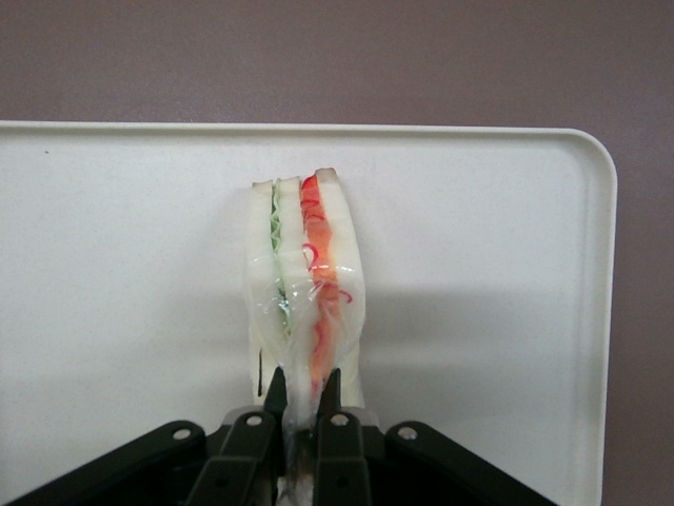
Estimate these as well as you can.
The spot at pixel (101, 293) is 0.000 meters above the table.
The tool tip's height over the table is 0.079 meters.
